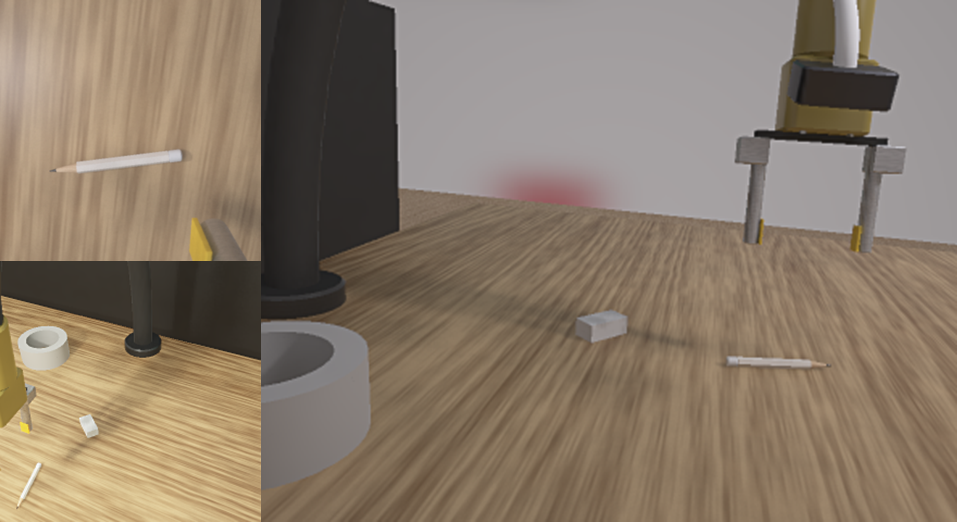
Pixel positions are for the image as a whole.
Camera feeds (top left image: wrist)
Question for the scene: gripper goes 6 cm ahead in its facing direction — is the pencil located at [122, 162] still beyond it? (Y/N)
Y.
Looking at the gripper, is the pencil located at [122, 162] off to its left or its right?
Right!
